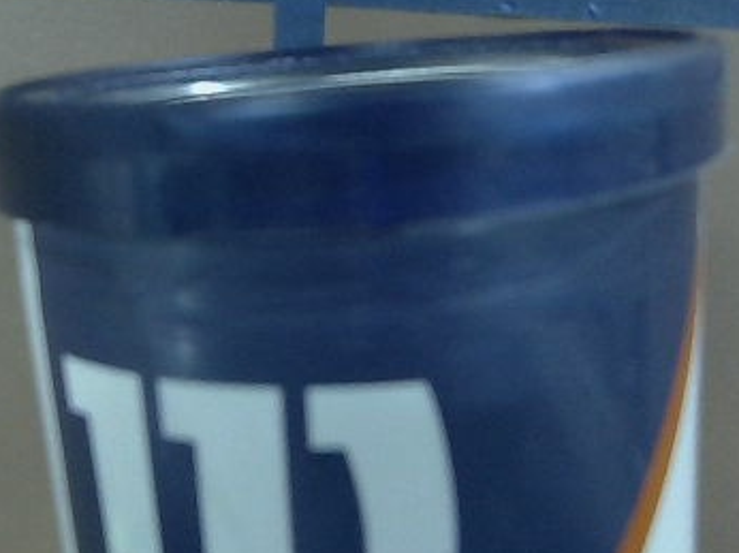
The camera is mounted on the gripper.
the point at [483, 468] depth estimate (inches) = 4.5
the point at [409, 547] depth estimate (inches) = 4.4
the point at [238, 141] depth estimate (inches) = 4.1
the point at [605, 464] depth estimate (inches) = 5.0
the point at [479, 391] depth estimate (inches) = 4.5
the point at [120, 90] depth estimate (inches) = 6.8
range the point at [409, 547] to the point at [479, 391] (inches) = 0.8
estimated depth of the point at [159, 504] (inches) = 4.4
